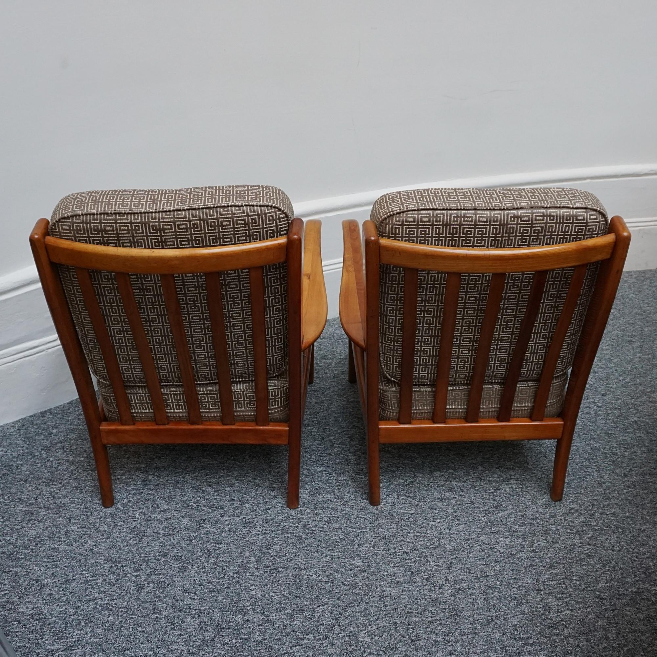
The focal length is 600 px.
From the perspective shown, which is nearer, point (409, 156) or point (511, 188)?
point (511, 188)

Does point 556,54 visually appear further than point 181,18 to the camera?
Yes

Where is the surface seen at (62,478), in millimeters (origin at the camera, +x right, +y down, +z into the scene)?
(-692, 391, 1563)

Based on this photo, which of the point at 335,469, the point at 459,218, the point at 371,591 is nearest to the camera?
the point at 459,218

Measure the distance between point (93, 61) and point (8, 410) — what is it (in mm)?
1008

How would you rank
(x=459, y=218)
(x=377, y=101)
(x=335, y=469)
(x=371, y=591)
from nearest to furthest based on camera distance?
(x=459, y=218)
(x=371, y=591)
(x=335, y=469)
(x=377, y=101)

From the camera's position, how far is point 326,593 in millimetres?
1263

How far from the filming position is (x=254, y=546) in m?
1.36

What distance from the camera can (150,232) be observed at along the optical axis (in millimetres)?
1075

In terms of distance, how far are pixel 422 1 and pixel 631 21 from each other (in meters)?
0.80

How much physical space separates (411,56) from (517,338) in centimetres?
117

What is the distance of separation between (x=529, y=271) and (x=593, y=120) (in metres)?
1.49

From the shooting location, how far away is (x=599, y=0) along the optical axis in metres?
2.04

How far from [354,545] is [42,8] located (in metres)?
1.49

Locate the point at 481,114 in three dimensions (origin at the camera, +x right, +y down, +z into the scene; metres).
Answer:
(0.54, -0.76, 2.13)

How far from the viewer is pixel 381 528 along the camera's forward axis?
1403 millimetres

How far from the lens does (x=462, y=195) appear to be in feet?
3.61

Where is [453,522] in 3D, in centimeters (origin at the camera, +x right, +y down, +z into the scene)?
(29, 46, 142)

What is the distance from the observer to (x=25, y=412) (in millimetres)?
1786

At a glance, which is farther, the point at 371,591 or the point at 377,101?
the point at 377,101

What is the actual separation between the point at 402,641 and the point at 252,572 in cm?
35

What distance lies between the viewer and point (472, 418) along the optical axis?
136 cm

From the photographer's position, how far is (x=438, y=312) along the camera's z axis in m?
1.19
